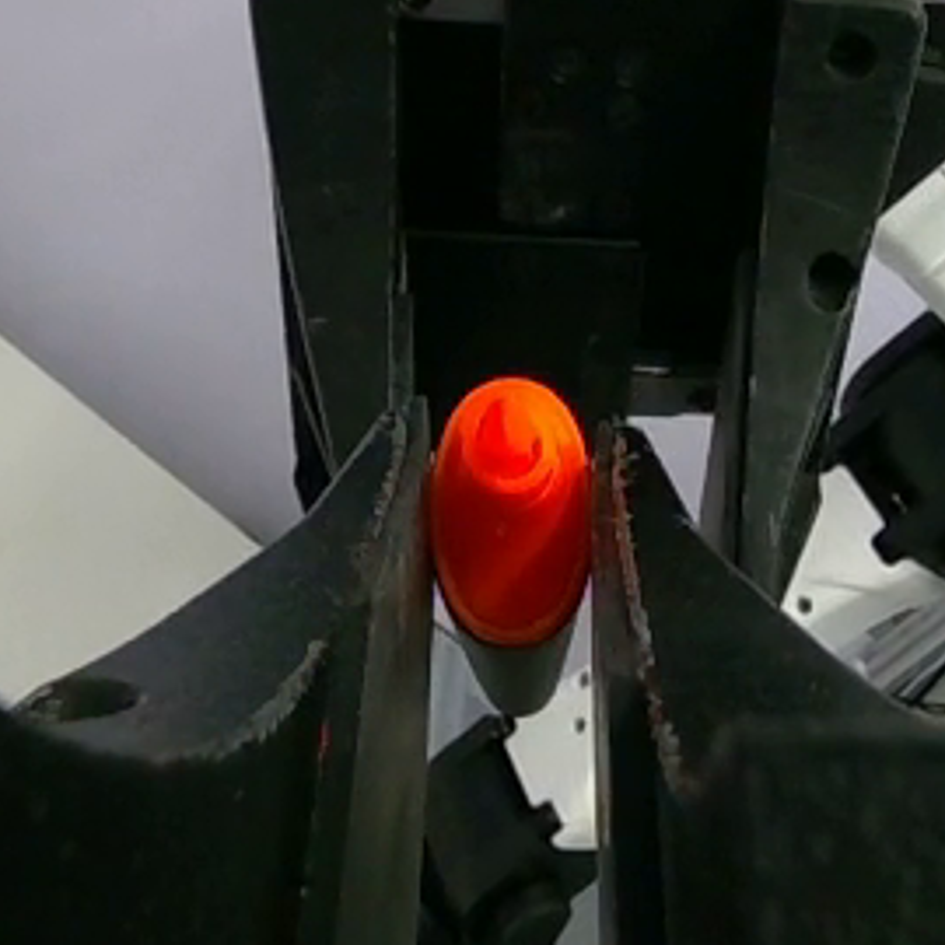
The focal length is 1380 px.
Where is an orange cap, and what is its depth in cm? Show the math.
Location: (509, 484)
Edge pixels: (428, 512), (589, 512)
Size in pixels = 589 − 428 = 161 px
True size ≈ 1.3 cm
Distance from the camera = focal length × true size / size in pixels = 1380 × 1.3 / 161 = 11.1 cm
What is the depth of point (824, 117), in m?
0.199
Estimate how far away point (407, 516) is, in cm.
12.2
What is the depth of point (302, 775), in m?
0.041
